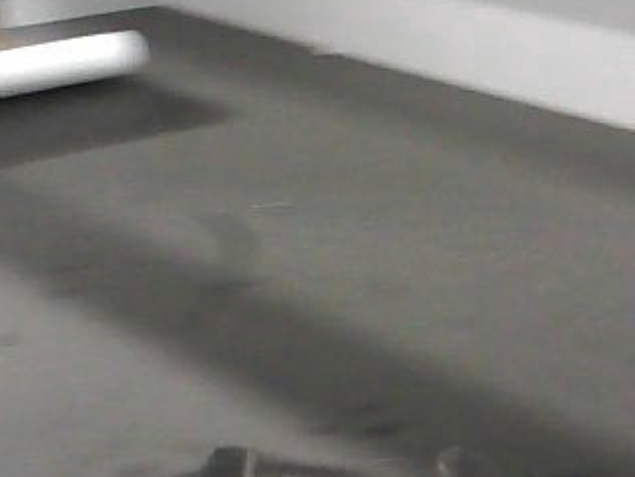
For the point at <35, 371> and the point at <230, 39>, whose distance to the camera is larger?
point at <230, 39>
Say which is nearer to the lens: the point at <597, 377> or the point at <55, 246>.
point at <597, 377>
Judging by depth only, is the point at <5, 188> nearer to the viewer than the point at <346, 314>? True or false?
False.
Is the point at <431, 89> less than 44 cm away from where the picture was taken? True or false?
False.
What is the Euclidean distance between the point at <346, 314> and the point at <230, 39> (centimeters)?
58.5
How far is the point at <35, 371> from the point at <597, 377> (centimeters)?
27.7
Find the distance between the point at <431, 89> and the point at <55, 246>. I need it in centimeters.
46.3
